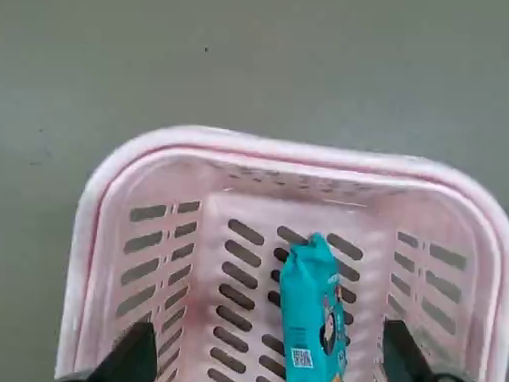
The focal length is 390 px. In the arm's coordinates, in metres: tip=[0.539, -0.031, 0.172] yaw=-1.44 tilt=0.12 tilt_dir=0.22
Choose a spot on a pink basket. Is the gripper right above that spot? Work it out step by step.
Pink basket: pixel (191, 212)
Spot straight below the gripper: (285, 266)
Error right in the image ≈ -0.068 m
Error up in the image ≈ 0.039 m
Image right, in the arm's axes = (cos(yaw), sin(yaw)) = (cos(-1.44), sin(-1.44)) = (0.130, -0.991)
Image up, in the arm's axes = (-sin(yaw), cos(yaw)) = (0.991, 0.130)
Move = error right · image right + error up · image up = -0.068 · (0.130, -0.991) + 0.039 · (0.991, 0.130) = (0.030, 0.072) m
Target = tip + move = (0.539, -0.031) + (0.030, 0.072) = (0.569, 0.041) m
Distance to move = √(0.030² + 0.072²) = 0.078 m
Lined up (within 0.02 m)? 0.078 ≥ 0.02, so no
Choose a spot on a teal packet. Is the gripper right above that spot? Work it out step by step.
Teal packet: pixel (309, 279)
Spot straight below the gripper: (285, 266)
Error right in the image ≈ 0.017 m
Error up in the image ≈ -0.008 m
Image right, in the arm's axes = (cos(yaw), sin(yaw)) = (cos(-1.44), sin(-1.44)) = (0.130, -0.991)
Image up, in the arm's axes = (-sin(yaw), cos(yaw)) = (0.991, 0.130)
Move = error right · image right + error up · image up = 0.017 · (0.130, -0.991) + (-0.008) · (0.991, 0.130) = (-0.006, -0.018) m
Target = tip + move = (0.539, -0.031) + (-0.006, -0.018) = (0.533, -0.049) m
Distance to move = √((-0.006)² + (-0.018)²) = 0.019 m
Lined up (within 0.02 m)? 0.019 < 0.02, so yes
